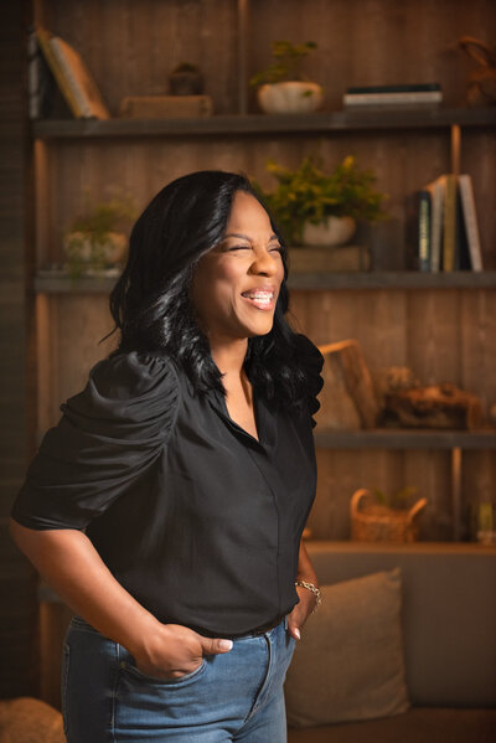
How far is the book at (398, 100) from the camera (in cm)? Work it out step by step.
Opposite edges: (342, 102), (442, 98)
True size ≈ 29.8 cm
Apparent size = √((442 − 342)² + (102 − 98)²) = 100 px
Focal length ≈ 870 px
Depth = focal length × true size / apparent size = 870 × 29.8 / 100 = 259.3 cm
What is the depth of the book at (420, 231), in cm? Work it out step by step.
Opposite edges: (419, 190), (419, 271)
True size ≈ 24.3 cm
Apparent size = 271 − 190 = 81 px
Depth = focal length × true size / apparent size = 870 × 24.3 / 81 = 261.0 cm
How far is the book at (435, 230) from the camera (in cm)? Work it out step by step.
Opposite edges: (438, 177), (432, 272)
True size ≈ 28.5 cm
Apparent size = √((438 − 432)² + (272 − 177)²) = 95 px
Depth = focal length × true size / apparent size = 870 × 28.5 / 95 = 261.0 cm
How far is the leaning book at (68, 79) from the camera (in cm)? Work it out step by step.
Opposite edges: (41, 27), (87, 118)
True size ≈ 31.2 cm
Apparent size = √((87 − 41)² + (118 − 27)²) = 102 px
Depth = focal length × true size / apparent size = 870 × 31.2 / 102 = 266.1 cm
